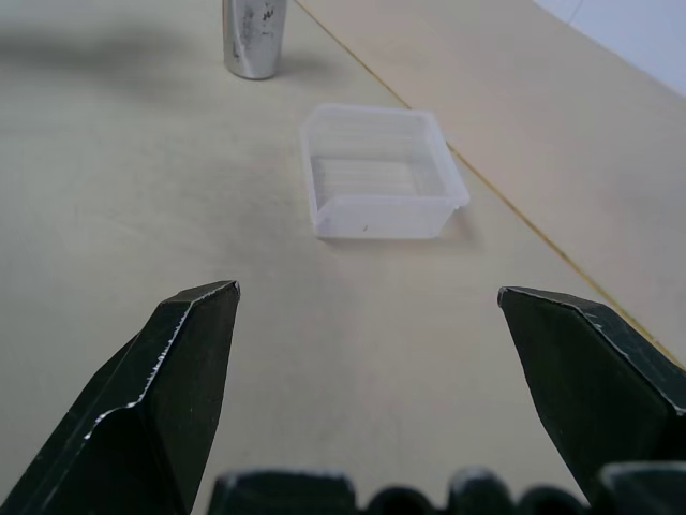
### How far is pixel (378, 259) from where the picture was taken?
11.3 inches

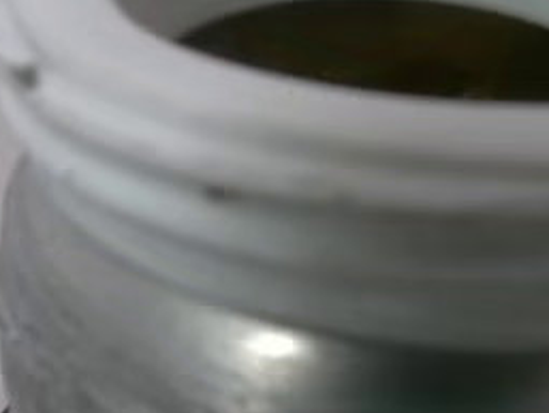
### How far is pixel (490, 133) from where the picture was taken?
5.0 inches

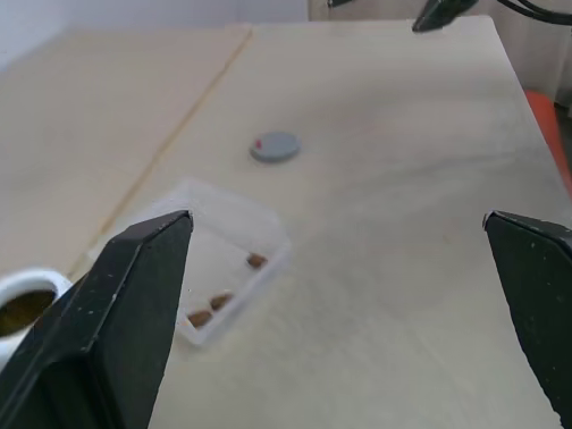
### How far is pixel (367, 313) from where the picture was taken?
11.3 inches

